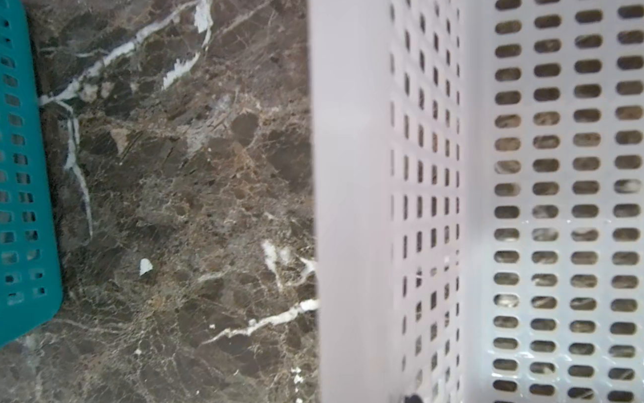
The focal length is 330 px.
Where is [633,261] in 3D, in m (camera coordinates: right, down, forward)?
(0.134, 0.024, 0.125)

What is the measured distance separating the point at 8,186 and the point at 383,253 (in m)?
0.237

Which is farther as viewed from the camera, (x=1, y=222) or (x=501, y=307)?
(x=1, y=222)

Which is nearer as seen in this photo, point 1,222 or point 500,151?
point 500,151

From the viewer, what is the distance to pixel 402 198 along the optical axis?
0.274 ft

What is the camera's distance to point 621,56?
12.7cm

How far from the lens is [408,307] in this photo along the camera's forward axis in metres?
0.086

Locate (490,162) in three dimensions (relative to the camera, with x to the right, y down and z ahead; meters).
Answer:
(0.078, -0.017, 0.145)

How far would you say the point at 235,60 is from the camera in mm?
198

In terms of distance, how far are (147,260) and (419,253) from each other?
18.4 cm

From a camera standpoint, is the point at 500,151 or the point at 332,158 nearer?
the point at 332,158

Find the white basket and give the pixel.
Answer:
(346, 186)

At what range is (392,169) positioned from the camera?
0.255ft

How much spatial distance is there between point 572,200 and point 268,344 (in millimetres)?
169

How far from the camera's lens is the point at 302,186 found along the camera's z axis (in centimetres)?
18.4

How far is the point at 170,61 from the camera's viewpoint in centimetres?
21.3

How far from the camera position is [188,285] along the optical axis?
8.26 inches

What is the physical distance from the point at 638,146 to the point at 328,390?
0.507 ft
